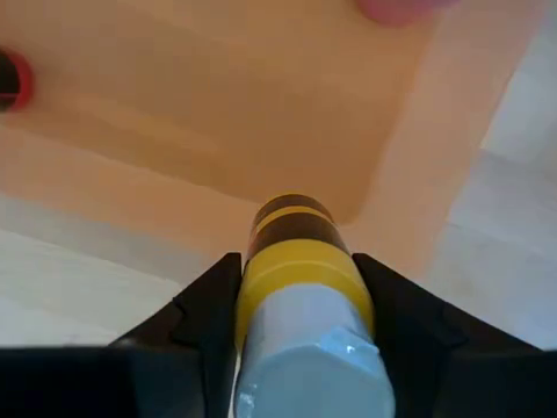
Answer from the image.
Q1. what is distance of the white cap near <318, 370> to the camera
I need it in centimetres.
A1. 6.2 centimetres

Q2. Estimate the distance between the camera and point <232, 165>. I need it in centimetres.
A2. 21.8 centimetres

Q3. Compare the depth of point <100, 217> and point <410, 376>; which is closer to the camera?
A3. Point <410, 376>

Q4. Depth of point <187, 57> from the viewer? I need it in centimetres.
A4. 19.9 centimetres

Q5. What's the depth of point <232, 293> in this frame? I need it in centimetres.
A5. 8.1 centimetres

Q6. Point <433, 256> vs point <215, 142>: is the first one nearer the camera? (Y/N)
A6. N

Q7. What is the distance between point <187, 57> and the white cap near <318, 370>, measured point to point? I need it in centimetres.
A7. 18.3 centimetres

